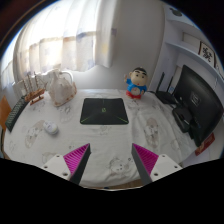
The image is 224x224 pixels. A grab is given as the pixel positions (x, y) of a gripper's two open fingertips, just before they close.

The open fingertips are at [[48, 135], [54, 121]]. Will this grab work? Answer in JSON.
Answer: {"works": true}

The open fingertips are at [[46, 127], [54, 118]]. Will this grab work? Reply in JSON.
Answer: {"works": false, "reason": "finger_hits_object"}

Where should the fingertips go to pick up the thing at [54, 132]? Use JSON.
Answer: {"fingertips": [[46, 133], [55, 122]]}

